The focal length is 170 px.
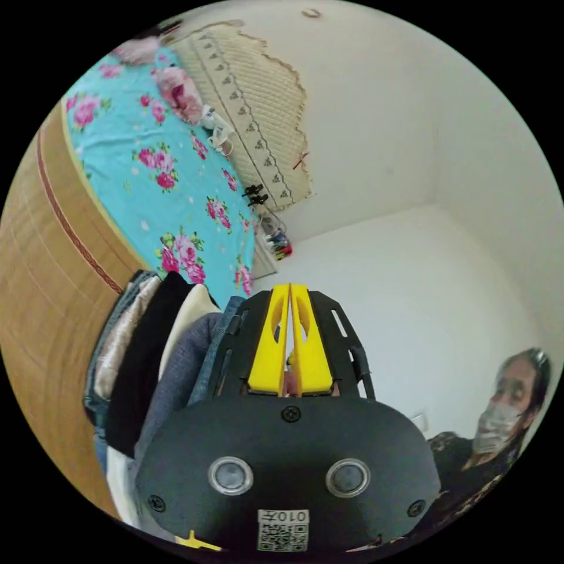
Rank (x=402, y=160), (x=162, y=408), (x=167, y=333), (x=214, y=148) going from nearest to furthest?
(x=162, y=408), (x=167, y=333), (x=214, y=148), (x=402, y=160)

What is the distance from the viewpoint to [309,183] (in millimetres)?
1533

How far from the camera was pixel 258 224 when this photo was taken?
5.157ft

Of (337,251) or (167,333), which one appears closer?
(167,333)

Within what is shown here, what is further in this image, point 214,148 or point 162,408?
point 214,148

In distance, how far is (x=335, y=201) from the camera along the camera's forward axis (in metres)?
1.74

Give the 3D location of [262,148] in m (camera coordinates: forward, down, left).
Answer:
(1.158, -1.243, 0.183)

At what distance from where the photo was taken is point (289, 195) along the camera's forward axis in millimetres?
1580

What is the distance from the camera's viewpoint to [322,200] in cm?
172.5

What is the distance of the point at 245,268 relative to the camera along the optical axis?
3.111ft

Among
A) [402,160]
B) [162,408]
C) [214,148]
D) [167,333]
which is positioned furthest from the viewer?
[402,160]

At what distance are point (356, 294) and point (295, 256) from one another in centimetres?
90.0

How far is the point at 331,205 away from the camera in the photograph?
5.843ft

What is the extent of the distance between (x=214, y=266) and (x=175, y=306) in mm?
459

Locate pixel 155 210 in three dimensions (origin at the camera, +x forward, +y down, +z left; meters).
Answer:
(0.388, -0.238, 0.397)

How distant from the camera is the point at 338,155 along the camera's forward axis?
1332mm

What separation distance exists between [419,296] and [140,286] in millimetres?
1727

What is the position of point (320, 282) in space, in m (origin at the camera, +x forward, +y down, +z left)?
(1.640, -0.045, -0.376)

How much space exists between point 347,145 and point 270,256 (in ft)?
4.83

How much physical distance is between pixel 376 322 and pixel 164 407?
1.42 metres

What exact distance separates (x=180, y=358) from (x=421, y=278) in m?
1.80

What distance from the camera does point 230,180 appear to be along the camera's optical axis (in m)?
1.13

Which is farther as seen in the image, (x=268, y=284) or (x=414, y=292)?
(x=268, y=284)
